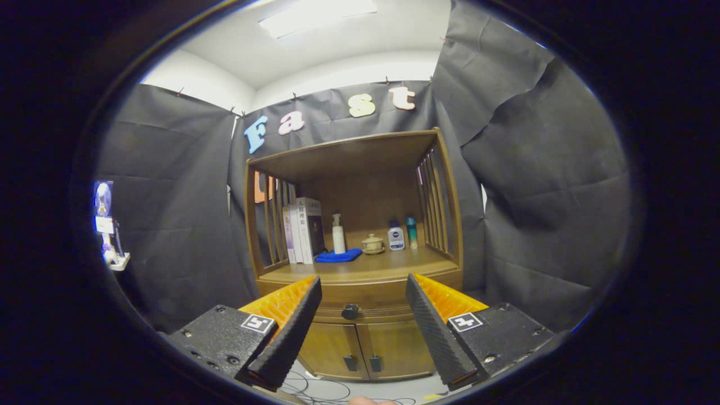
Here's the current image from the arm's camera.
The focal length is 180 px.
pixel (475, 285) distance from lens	85.7 cm
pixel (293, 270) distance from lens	50.3 cm
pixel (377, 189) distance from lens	75.0 cm
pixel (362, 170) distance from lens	69.6 cm
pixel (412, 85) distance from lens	116.7 cm
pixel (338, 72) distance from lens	143.2 cm
